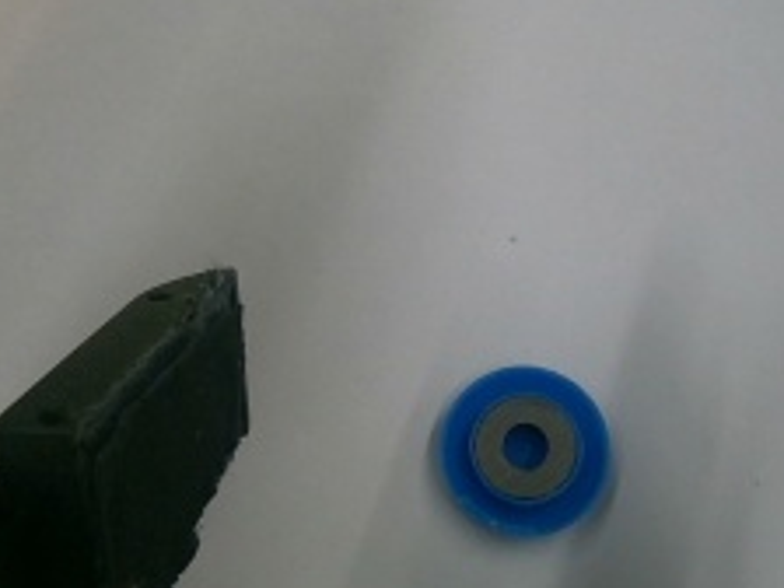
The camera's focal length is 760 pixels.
The breadth of the small blue washer seen at (523, 435) is about 0.03 meters.
The camera is separated from the small blue washer seen at (523, 435) by 0.13 meters.
